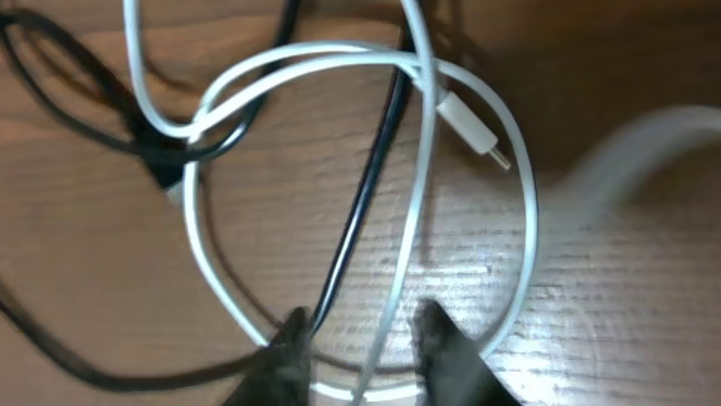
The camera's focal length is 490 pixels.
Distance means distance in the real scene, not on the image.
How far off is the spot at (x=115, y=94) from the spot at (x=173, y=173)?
The distance is about 3.7 cm.
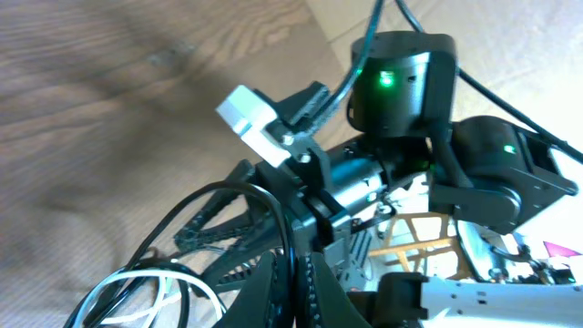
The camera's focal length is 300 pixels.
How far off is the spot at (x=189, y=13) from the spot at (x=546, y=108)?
The distance is about 77.3 cm.
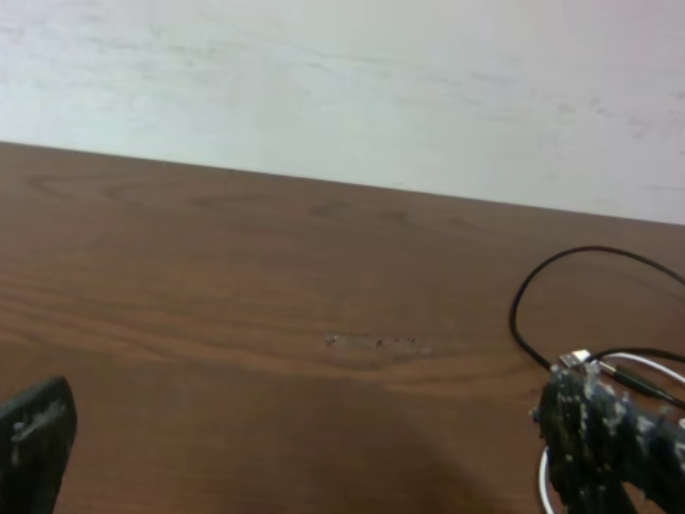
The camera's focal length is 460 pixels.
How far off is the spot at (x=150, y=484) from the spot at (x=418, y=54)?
The distance is about 50.2 cm.
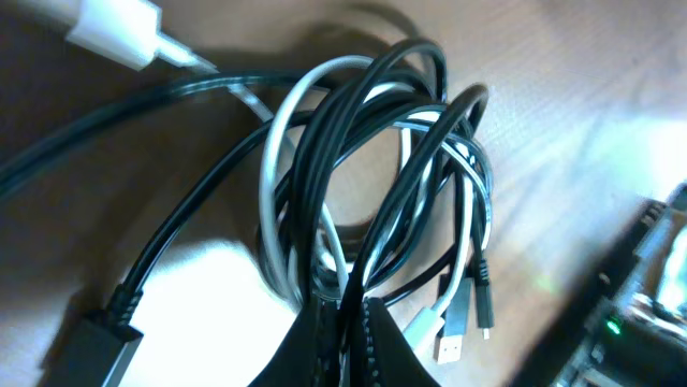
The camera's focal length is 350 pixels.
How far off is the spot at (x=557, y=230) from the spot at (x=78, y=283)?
The distance is about 30.1 cm.
